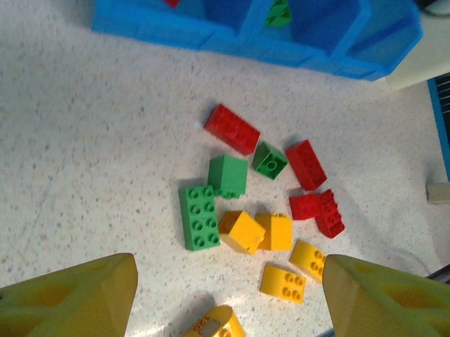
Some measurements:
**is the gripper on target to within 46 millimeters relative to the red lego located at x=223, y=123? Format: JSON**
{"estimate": true}

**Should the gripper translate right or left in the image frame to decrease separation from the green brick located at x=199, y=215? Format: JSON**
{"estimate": "left"}

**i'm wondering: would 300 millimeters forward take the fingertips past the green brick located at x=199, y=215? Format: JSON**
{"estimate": true}

